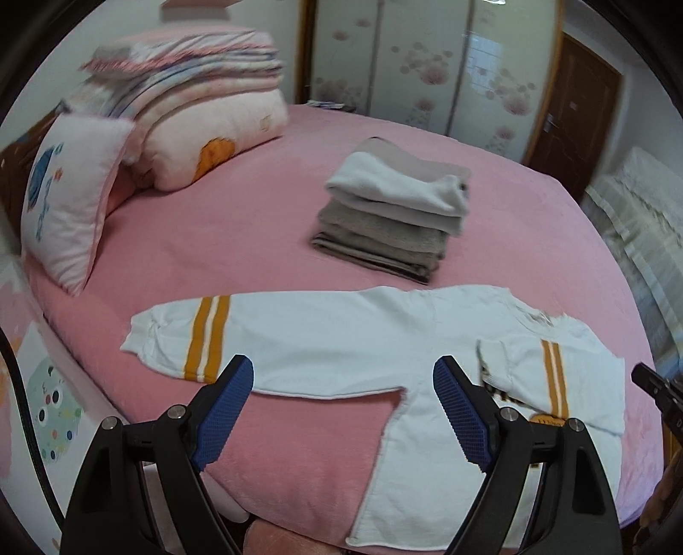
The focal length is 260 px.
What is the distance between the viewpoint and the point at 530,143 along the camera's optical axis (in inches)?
58.64

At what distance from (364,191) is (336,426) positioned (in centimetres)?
33.0

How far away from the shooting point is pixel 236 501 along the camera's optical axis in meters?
0.196

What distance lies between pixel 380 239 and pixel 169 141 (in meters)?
0.577

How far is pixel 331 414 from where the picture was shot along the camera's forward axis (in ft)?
0.898

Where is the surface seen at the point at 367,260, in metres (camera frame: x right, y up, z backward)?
(0.047, 0.050, -0.453)

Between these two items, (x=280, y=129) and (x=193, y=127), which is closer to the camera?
(x=193, y=127)

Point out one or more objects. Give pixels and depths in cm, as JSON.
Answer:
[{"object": "pink bed", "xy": [239, 230], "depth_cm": 48.5}, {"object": "small white sweatshirt", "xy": [341, 337], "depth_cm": 33.9}]

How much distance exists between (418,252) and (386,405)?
10.07 inches

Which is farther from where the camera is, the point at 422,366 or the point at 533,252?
the point at 533,252

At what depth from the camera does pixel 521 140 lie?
1521 millimetres

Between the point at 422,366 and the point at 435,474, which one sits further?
the point at 422,366

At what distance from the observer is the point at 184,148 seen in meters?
0.525

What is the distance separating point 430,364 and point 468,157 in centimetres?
114.1

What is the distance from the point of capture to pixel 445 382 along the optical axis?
0.099 meters

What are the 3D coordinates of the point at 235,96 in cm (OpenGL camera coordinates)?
(-32.9, 60.5, -60.8)

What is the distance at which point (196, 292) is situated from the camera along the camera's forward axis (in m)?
0.373

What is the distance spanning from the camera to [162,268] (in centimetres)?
39.9
